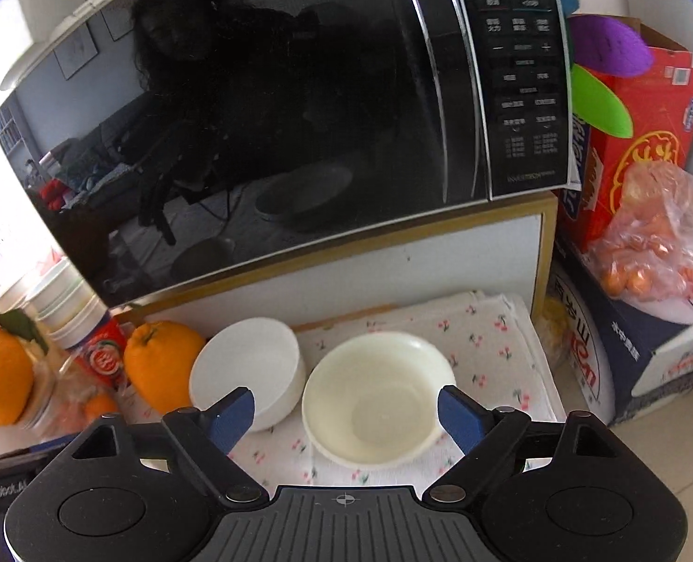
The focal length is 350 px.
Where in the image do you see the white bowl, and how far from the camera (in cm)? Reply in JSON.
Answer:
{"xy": [248, 373], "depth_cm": 30.8}

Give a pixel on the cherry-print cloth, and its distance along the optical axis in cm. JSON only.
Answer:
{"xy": [486, 341], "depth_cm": 28.3}

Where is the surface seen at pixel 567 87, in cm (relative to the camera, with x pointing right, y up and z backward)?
(15.1, 13.7, -17.8)

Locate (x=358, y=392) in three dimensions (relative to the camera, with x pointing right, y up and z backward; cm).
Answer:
(1.0, -9.2, -27.8)

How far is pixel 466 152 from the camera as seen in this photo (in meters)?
0.215

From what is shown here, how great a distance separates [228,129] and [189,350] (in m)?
0.203

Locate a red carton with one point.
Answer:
(635, 140)

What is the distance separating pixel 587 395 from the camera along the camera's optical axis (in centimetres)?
46.0

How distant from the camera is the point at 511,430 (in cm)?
7.5

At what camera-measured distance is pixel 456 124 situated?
0.205 m

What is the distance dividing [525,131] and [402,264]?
17.2cm

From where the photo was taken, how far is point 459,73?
0.597 feet

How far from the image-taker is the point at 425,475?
8.58 inches

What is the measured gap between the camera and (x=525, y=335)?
10.78 inches

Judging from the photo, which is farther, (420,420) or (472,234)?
(472,234)

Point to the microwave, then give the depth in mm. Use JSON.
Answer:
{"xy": [262, 126], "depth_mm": 206}

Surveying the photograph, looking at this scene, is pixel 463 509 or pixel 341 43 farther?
pixel 341 43

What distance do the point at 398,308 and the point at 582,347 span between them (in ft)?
1.165

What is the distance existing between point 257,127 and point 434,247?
0.641 ft

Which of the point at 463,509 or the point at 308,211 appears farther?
the point at 308,211

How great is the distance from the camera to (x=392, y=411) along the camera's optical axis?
0.865 ft
